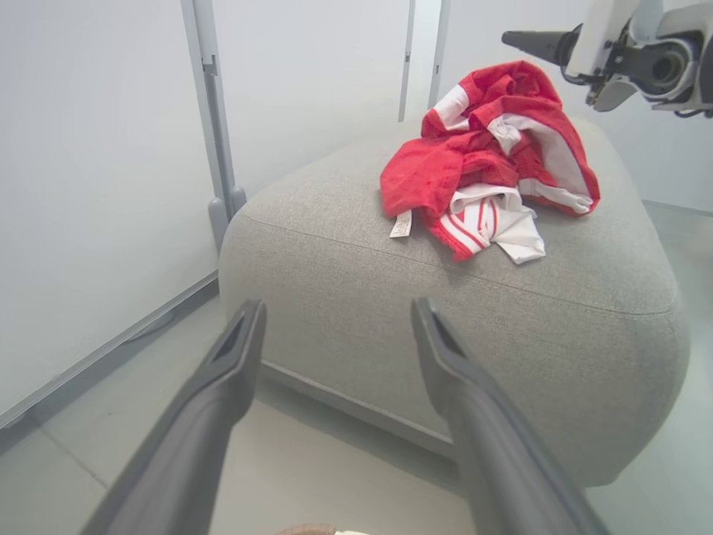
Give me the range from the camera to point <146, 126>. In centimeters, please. 61.0 cm
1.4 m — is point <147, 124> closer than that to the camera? Yes
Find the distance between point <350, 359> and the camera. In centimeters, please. 45.6 cm
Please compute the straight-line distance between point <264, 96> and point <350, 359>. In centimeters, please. 69.3 cm
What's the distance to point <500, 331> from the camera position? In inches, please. 14.1 in
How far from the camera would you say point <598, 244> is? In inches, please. 15.2 in
